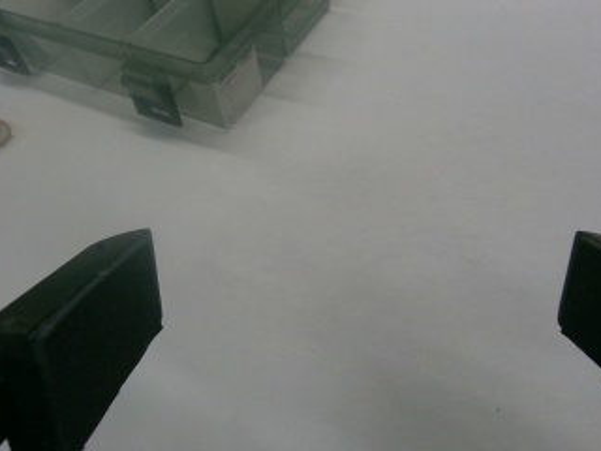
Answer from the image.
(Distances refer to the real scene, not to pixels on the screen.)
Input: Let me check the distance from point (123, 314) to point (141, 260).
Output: Roughly 1.2 cm
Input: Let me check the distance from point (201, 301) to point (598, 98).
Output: Roughly 21.8 cm
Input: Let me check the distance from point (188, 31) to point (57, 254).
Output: Roughly 13.5 cm
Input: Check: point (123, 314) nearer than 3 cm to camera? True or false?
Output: False
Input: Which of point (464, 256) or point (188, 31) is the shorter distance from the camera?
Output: Point (464, 256)
